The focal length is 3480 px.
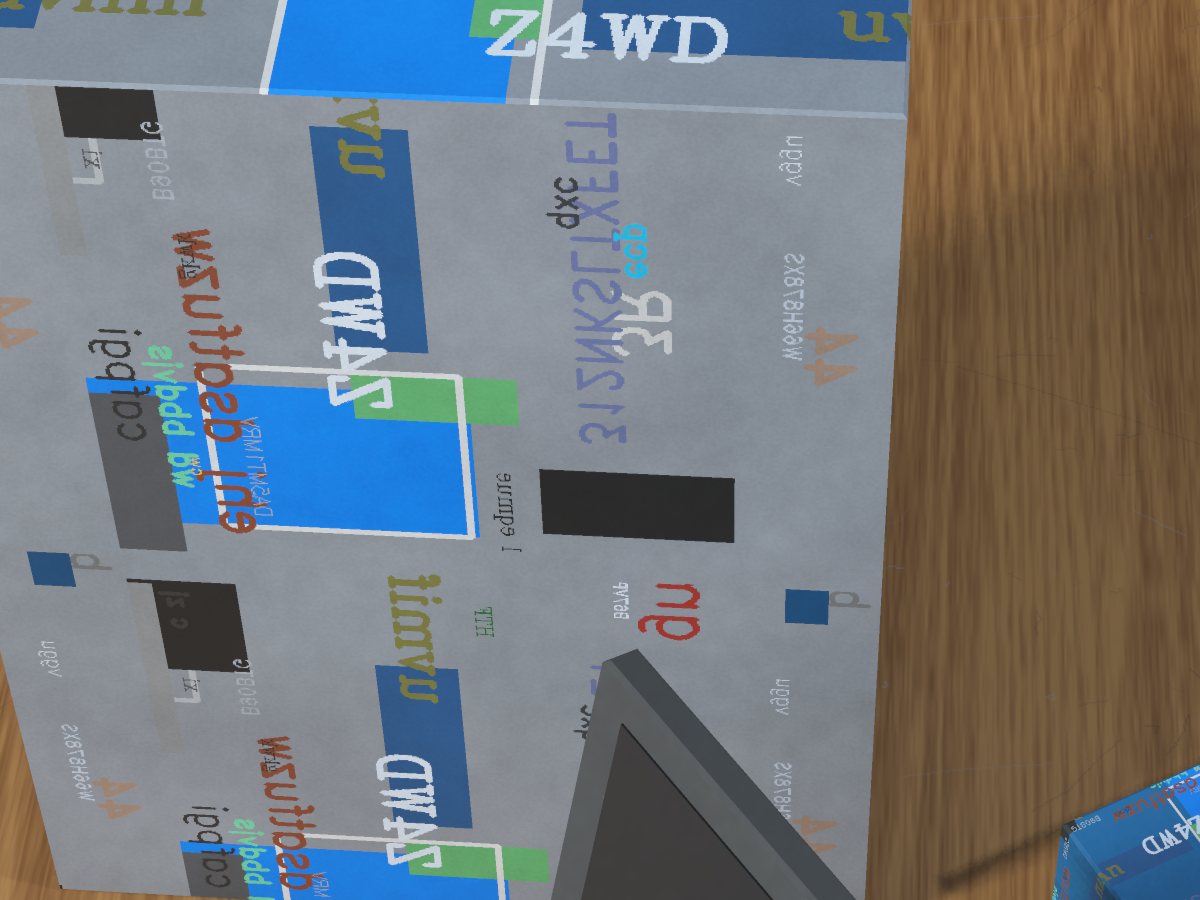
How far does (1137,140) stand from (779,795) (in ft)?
0.983

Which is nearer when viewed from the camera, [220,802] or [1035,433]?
[220,802]

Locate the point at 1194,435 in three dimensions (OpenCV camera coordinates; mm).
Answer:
(160, -4, 938)

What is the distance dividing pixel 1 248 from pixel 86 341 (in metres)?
0.029

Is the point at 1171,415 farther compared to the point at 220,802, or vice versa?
the point at 1171,415

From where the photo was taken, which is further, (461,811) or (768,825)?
(461,811)

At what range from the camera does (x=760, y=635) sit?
0.751 metres

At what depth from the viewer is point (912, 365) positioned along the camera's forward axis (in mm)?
957

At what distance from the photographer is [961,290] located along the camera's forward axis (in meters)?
0.976

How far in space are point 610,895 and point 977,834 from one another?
0.669 ft

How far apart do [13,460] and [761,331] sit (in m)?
0.164

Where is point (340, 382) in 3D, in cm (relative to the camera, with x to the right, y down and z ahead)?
(-5.2, -1.4, 70.1)

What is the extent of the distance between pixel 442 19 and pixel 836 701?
195mm

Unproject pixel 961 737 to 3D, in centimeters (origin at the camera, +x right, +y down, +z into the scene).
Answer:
(9.1, 7.2, 87.4)

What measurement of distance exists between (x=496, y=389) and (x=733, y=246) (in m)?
0.065

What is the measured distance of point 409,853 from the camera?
2.708ft

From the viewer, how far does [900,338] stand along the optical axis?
0.964m

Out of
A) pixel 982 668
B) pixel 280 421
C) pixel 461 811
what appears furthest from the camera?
pixel 982 668

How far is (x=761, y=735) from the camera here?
0.778m

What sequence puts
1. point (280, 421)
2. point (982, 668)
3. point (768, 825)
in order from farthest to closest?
point (982, 668) > point (280, 421) > point (768, 825)

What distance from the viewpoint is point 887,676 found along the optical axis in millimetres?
887

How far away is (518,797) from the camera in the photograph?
80.4 centimetres

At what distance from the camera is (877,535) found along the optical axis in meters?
0.723
